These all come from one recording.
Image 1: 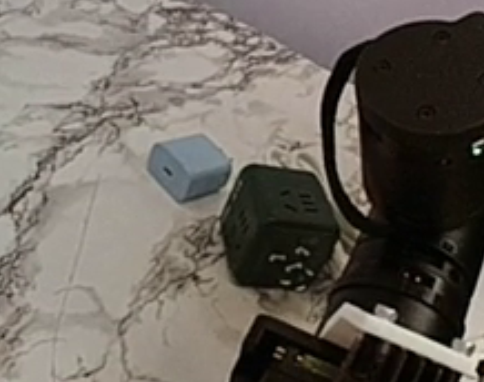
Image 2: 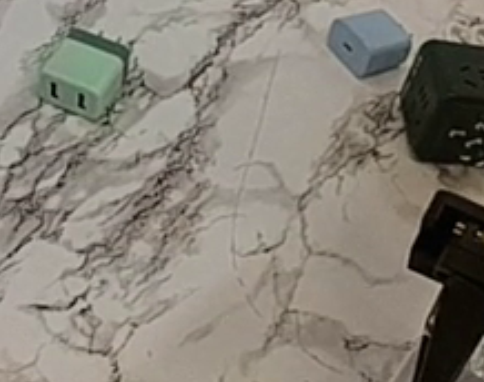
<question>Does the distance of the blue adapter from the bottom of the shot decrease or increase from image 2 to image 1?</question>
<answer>Decrease</answer>
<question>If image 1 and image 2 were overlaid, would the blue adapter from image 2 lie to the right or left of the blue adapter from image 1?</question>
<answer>Right</answer>
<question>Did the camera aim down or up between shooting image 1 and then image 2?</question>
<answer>Down</answer>
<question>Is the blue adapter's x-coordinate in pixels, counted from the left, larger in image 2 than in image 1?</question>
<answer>Yes</answer>
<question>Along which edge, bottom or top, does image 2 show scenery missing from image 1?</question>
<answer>Bottom</answer>
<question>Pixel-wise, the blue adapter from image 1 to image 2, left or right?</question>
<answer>Right</answer>
